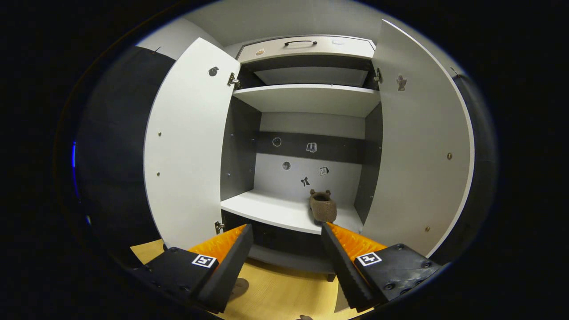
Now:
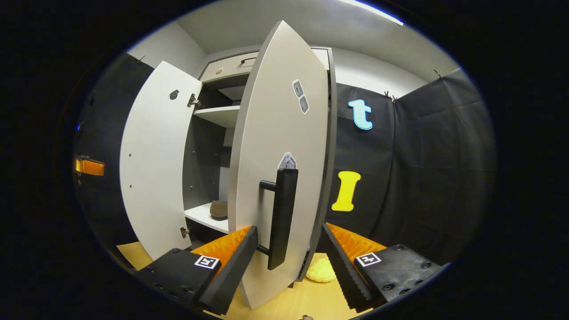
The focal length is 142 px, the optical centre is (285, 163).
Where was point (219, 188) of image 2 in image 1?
[254, 177]
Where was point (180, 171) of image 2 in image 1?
[218, 155]
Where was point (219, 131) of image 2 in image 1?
[255, 115]
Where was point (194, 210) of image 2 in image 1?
[231, 201]
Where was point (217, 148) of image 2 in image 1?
[253, 132]
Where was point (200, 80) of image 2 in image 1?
[238, 60]
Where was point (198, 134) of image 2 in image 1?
[236, 116]
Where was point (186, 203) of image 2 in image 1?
[223, 193]
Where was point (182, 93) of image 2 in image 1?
[222, 70]
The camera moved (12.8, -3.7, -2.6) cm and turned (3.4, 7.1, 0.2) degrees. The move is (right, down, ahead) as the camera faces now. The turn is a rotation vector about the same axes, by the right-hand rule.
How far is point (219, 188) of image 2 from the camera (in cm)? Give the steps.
In image 1: (254, 177)
Lens distortion: too large to triangulate
Depth ≈ 70.6 cm
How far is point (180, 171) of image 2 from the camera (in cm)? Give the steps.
In image 1: (218, 155)
Lens distortion: too large to triangulate
Depth ≈ 42.8 cm
